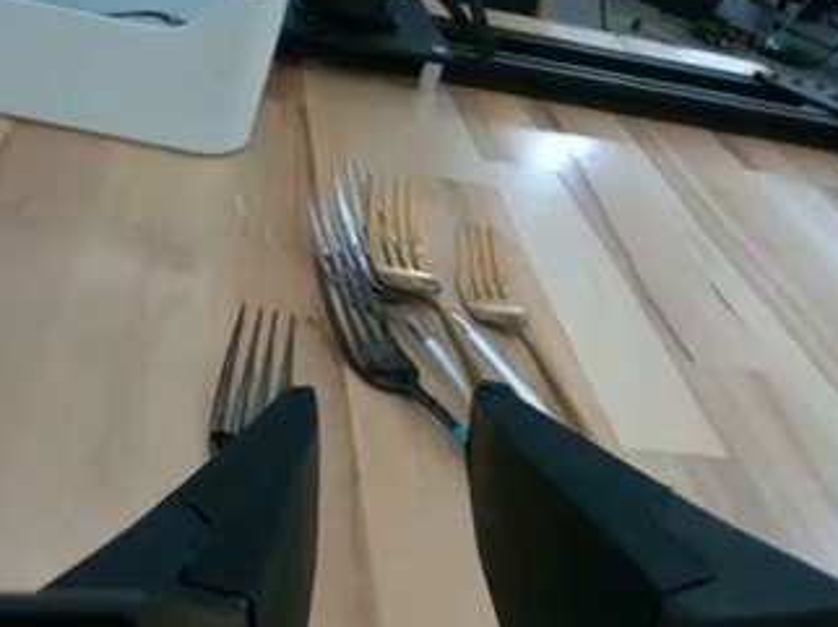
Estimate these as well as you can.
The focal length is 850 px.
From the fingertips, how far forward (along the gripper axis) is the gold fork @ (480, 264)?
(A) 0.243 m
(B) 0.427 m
(A) 0.243 m
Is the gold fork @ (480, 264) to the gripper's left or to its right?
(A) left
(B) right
(B) right
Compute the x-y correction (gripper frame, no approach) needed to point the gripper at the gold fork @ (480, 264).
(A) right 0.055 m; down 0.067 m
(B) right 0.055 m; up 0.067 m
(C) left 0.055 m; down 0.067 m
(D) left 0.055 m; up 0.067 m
(A) right 0.055 m; down 0.067 m
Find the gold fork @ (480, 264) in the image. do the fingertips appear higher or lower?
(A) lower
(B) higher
(A) lower
